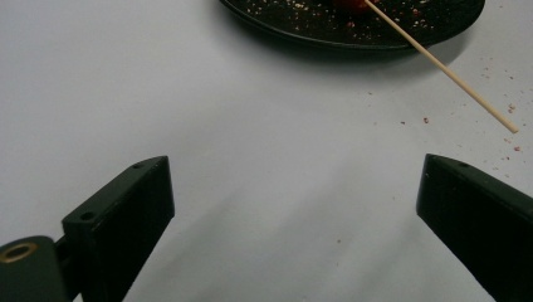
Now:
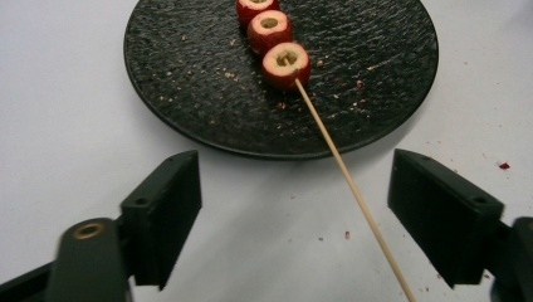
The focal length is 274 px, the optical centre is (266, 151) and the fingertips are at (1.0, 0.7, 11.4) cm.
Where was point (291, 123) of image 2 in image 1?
[364, 34]
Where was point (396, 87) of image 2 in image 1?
[451, 9]
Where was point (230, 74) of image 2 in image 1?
[300, 5]
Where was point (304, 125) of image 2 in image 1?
[377, 34]
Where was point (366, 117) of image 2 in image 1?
[430, 28]
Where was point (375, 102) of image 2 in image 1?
[434, 21]
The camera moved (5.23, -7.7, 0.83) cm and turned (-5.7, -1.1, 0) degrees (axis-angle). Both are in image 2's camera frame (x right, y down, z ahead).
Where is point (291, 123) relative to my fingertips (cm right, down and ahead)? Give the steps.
Same point in image 1: (364, 34)
Lens distortion: small
Corrected for the turn = (364, 34) rotated by (5.7, 1.1, 0) degrees = (375, -1)
Shift in y = -1 - 123 = -124 px
Pixels from centre = -1 - 151 = -152 px
Depth = (focal length · move down - pixels from centre · move ahead) / shift = (274 · (-7.7) - (-152) · 0.83) / (-124) = (-2109.8 - (-126.16)) / (-124) = -1983.64 / (-124) = 16.0 cm
Right of the camera = (x - centre x) · depth / focal length = (291 - 266) · 16.0 / 274 = 1.5 cm
Down from the camera = (y - centre y) · depth / focal length = (123 - 151) · 16.0 / 274 = -1.6 cm
From the fingertips = (right, down, depth) - fingertips = (1.5, -1.6, 16.0) - (1.0, 0.7, 11.4) = (0.5, -2.3, 4.6) cm
Would closing now pinch that exact spot? no
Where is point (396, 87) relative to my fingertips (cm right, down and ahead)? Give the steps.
Same point in image 1: (451, 9)
Lens distortion: small
Corrected for the turn = (451, 9) rotated by (5.7, 1.1, 0) degrees = (470, -30)
Shift in y = -30 - 87 = -117 px
Pixels from centre = -30 - 151 = -181 px
Depth = (focal length · move down - pixels from centre · move ahead) / shift = (274 · (-7.7) - (-181) · 0.83) / (-117) = (-2109.8 - (-150.23)) / (-117) = -1959.57 / (-117) = 16.7 cm
Right of the camera = (x - centre x) · depth / focal length = (396 - 266) · 16.7 / 274 = 7.9 cm
Down from the camera = (y - centre y) · depth / focal length = (87 - 151) · 16.7 / 274 = -3.9 cm
From the fingertips = (right, down, depth) - fingertips = (7.9, -3.9, 16.7) - (1.0, 0.7, 11.4) = (6.9, -4.6, 5.3) cm
Would closing now pinch that exact spot? no
